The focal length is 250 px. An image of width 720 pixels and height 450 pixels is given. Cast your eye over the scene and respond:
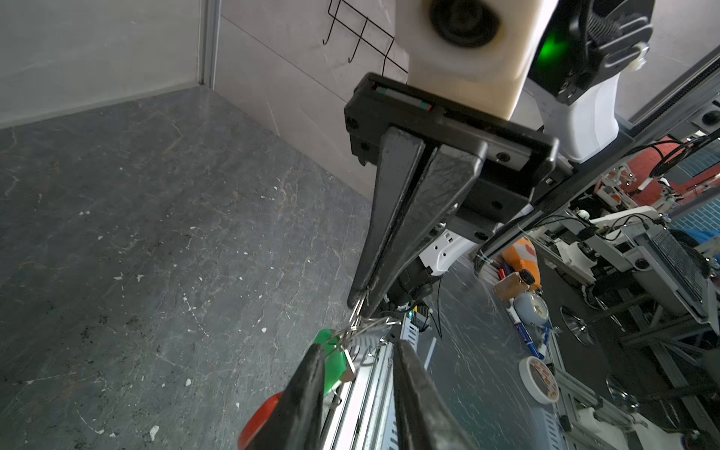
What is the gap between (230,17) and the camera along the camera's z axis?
693mm

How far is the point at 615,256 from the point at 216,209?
3.148ft

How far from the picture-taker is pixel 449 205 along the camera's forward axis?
0.357ft

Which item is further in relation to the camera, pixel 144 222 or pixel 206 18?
pixel 206 18

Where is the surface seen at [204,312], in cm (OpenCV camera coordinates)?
(-24.5, 14.7, 39.8)

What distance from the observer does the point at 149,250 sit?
0.417 meters

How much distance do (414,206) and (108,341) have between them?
17.45 inches

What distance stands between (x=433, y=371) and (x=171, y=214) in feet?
1.927

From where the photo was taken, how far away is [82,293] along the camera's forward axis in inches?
13.62

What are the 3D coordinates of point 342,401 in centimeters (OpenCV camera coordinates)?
(-2.8, 28.6, 41.0)

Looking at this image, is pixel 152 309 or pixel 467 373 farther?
pixel 467 373

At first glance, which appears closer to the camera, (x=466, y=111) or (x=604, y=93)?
(x=466, y=111)

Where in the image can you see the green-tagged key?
(331, 362)

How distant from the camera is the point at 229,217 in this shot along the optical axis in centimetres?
52.4

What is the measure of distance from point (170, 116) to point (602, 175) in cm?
104.0

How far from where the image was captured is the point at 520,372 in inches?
24.26

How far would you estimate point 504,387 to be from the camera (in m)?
0.570

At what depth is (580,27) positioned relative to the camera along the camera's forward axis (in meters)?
0.156
